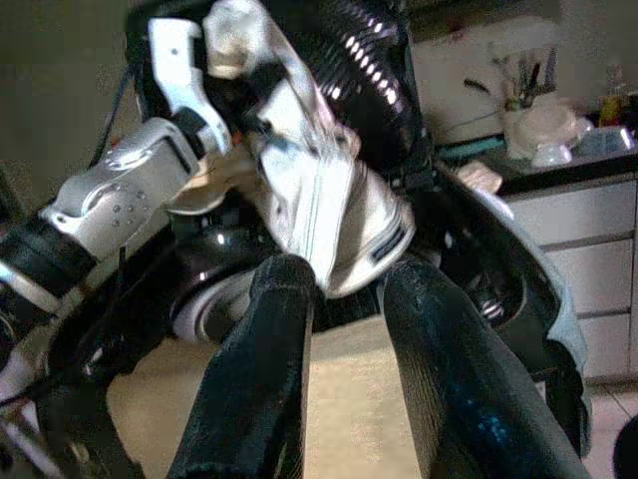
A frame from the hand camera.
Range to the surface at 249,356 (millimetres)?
63
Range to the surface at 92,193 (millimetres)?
284
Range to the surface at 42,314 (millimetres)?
279
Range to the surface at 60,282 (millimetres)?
283
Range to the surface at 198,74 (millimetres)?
343
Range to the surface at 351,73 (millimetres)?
578
